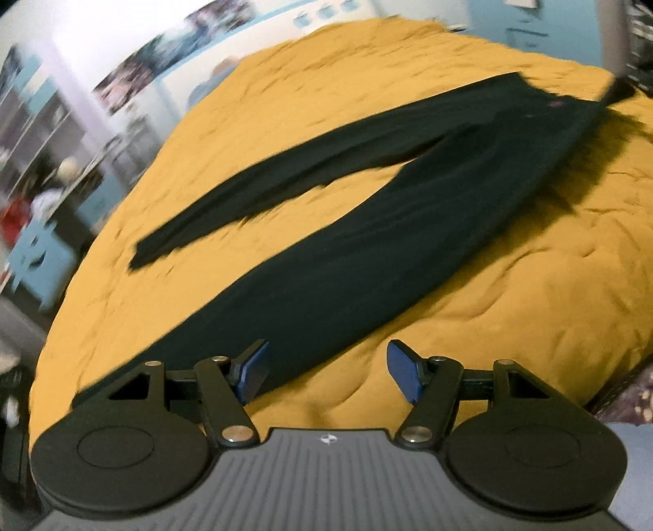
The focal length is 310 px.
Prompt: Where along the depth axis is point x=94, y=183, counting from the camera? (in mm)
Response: 1481 mm

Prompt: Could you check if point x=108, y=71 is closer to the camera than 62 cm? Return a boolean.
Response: false

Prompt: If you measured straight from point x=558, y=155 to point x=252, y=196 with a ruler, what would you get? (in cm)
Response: 44.6 cm

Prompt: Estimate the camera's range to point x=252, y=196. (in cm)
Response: 48.5 cm

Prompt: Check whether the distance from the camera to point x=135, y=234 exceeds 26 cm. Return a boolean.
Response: true

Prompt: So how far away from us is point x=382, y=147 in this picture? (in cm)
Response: 43.3 cm

